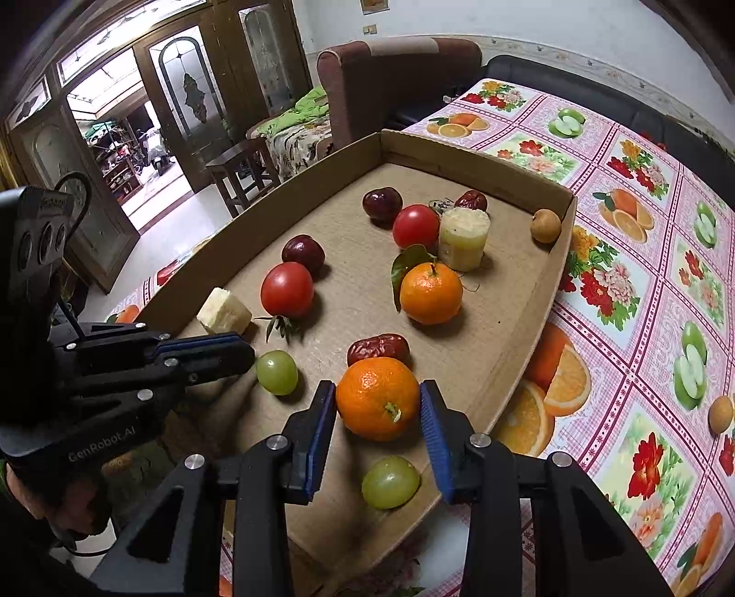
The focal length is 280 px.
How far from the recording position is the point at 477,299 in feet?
0.54

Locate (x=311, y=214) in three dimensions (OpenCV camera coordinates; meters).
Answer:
(-0.056, -0.090, 0.233)

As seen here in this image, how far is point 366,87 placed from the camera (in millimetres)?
922

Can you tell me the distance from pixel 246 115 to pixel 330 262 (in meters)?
3.10

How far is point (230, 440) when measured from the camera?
132mm

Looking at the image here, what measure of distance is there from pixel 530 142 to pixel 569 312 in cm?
25.7

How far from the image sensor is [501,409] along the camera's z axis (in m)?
0.10

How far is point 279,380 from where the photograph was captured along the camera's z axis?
0.437ft

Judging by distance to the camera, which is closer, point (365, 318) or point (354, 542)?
point (354, 542)

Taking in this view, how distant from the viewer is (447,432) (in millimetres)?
84

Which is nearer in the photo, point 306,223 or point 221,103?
point 306,223

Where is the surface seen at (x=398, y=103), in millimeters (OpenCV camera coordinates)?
(108, -1006, 1054)

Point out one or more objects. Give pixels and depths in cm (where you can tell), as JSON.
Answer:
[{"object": "orange", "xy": [377, 397], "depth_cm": 10.3}, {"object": "green grape", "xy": [391, 481], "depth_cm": 9.9}, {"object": "pale cylinder", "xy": [463, 238], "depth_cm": 15.5}, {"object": "small brown fruit", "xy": [545, 225], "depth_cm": 17.0}, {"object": "flowered tablecloth", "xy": [643, 275]}, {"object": "red date", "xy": [377, 348], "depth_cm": 13.4}]

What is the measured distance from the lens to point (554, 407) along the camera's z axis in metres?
0.12

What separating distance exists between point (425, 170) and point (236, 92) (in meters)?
3.00

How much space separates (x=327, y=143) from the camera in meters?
1.27

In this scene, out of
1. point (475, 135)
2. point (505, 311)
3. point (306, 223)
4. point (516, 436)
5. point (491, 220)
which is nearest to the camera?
point (516, 436)

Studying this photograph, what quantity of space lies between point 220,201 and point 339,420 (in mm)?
2491
